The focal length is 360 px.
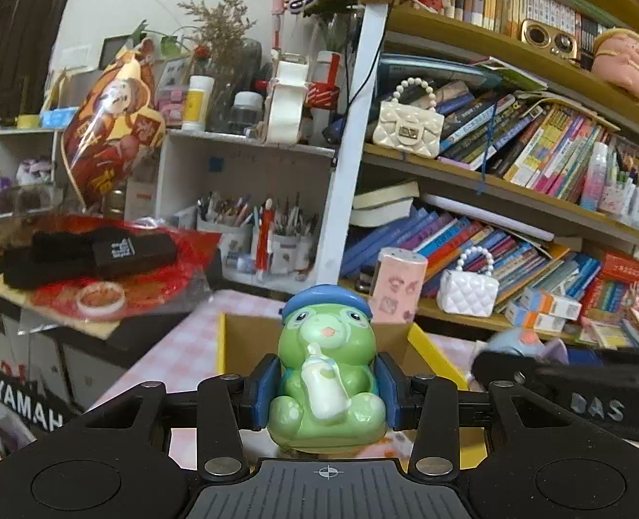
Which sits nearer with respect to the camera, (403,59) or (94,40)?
(403,59)

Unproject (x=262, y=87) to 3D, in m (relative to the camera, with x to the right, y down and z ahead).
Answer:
(-0.128, -0.385, 0.735)

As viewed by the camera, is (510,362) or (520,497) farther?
(510,362)

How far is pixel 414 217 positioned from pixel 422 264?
0.20 meters

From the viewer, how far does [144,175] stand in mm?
783

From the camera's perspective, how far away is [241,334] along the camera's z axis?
382 millimetres

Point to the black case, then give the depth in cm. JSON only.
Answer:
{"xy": [135, 255], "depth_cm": 56.8}

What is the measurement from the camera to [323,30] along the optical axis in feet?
2.48

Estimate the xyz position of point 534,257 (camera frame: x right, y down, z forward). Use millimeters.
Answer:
(475, -9, 700)

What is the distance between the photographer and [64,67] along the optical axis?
0.90 metres

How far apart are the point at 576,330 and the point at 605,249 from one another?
0.24m

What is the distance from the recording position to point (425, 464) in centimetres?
5.9

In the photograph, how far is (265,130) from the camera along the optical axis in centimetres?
57.5

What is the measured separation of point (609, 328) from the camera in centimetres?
60.4

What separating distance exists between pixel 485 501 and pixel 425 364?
14.28 inches

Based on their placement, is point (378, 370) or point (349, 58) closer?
point (378, 370)

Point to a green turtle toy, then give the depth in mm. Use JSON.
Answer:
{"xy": [326, 375], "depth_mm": 115}

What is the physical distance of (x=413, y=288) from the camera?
55.7cm

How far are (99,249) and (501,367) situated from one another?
0.62m
